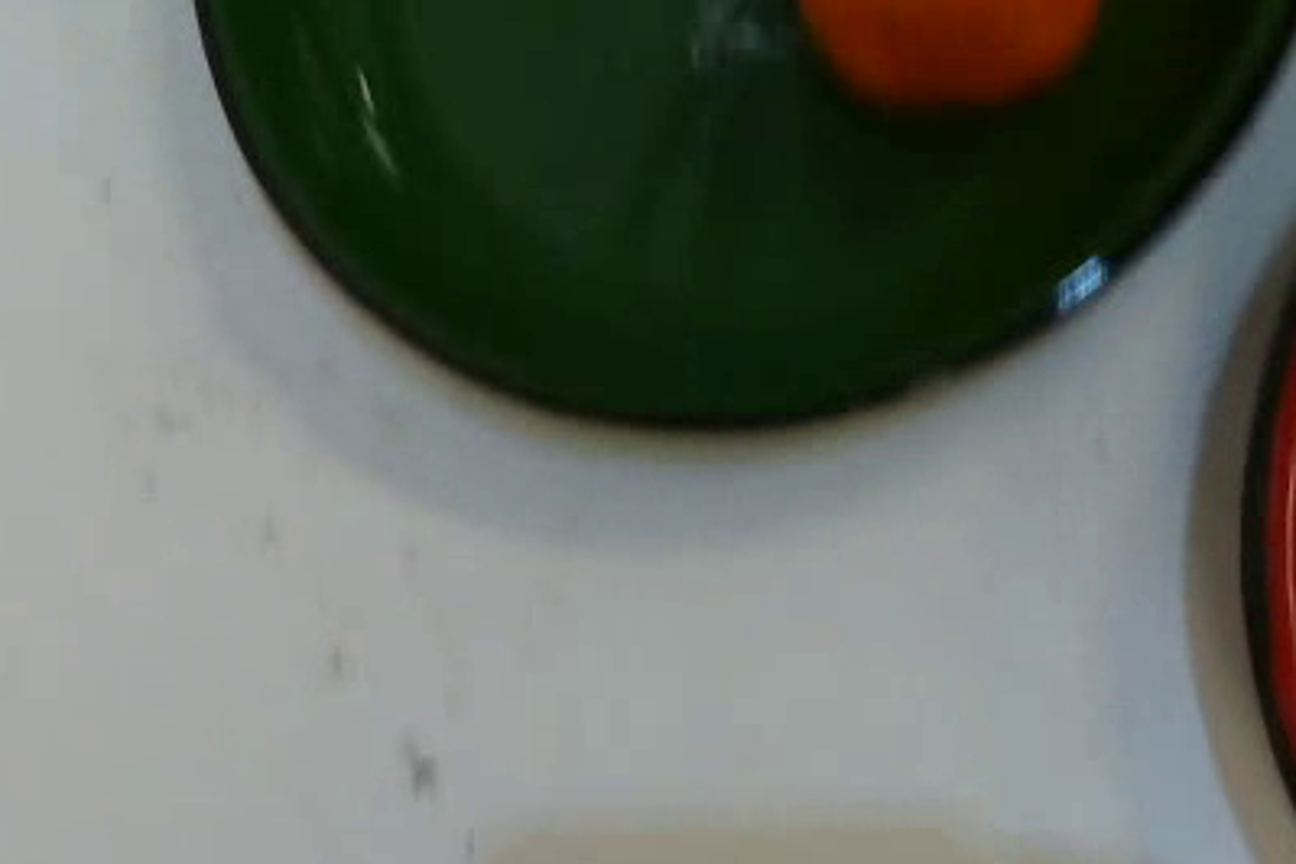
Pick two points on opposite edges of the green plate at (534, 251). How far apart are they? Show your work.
True span ~ 18.6 cm
Edges: (248, 160), (1216, 160)
Apparent span = 1216 - 248 = 968 px
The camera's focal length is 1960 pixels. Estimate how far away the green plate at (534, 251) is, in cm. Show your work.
Distance from the camera = focal length * true span / apparent span = 1960 * 18.6 / 968 = 37.7 cm
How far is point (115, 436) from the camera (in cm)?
43.1
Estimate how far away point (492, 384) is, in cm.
38.9
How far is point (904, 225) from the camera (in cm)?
39.1
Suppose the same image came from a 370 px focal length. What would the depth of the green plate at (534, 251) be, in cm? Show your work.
Distance from the camera = focal length * true span / apparent span = 370 * 18.6 / 968 = 7.1 cm
